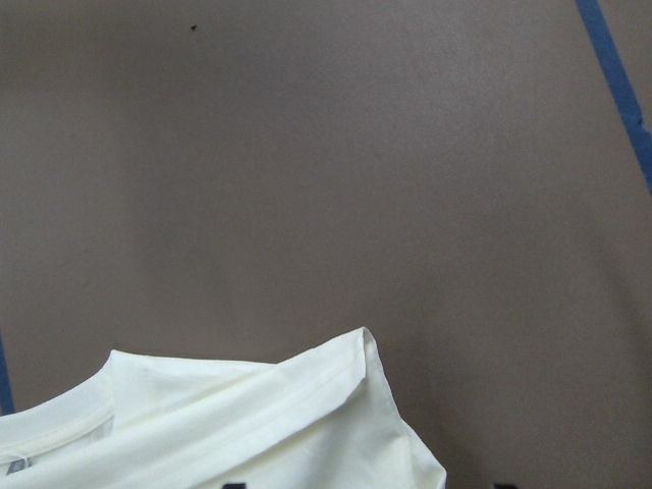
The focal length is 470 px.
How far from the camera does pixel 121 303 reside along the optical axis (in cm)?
29.1

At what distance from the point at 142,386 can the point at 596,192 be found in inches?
10.78

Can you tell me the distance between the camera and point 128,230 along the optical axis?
29.5cm

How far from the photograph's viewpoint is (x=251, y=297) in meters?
0.274

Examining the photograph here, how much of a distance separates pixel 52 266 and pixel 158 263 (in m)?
0.076

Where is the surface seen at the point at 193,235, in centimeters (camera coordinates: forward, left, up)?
(28.6, 8.1, 0.4)

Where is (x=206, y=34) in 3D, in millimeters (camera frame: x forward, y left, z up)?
(298, 76, 132)

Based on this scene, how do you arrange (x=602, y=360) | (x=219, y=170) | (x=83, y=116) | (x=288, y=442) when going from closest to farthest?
(x=602, y=360) → (x=288, y=442) → (x=219, y=170) → (x=83, y=116)

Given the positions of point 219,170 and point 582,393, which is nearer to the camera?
point 582,393

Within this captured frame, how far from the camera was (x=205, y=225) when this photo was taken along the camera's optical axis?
0.285m

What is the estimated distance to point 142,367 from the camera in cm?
28.1

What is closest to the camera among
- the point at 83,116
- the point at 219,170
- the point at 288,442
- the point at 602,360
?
the point at 602,360

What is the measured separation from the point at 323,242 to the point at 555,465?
0.533 feet

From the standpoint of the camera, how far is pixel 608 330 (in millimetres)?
232

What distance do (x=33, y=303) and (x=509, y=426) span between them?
295 mm

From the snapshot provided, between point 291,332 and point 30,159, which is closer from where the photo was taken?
point 291,332

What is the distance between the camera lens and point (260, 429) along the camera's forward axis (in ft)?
0.844

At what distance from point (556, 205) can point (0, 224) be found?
1.135 ft

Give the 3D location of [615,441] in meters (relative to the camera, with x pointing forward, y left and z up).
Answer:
(0.226, -0.139, -0.096)

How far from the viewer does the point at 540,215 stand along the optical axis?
24.4 cm

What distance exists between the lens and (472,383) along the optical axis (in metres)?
0.243

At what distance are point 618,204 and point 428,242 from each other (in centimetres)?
9.6

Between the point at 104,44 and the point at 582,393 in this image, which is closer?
the point at 582,393
